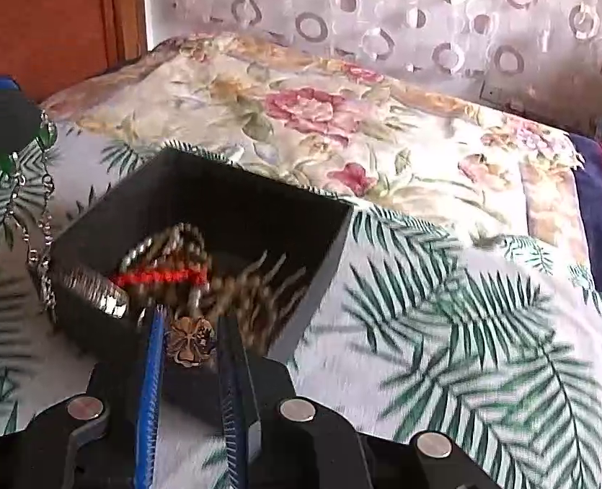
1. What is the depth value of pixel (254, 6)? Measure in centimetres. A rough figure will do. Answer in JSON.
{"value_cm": 191}
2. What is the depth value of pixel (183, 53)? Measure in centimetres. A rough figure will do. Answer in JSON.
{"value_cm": 119}
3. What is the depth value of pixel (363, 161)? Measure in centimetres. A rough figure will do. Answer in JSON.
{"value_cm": 93}
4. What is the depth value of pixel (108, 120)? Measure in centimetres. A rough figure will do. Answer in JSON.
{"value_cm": 86}
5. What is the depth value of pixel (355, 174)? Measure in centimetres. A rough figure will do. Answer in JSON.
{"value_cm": 88}
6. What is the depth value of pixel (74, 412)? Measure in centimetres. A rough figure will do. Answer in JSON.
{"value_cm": 7}
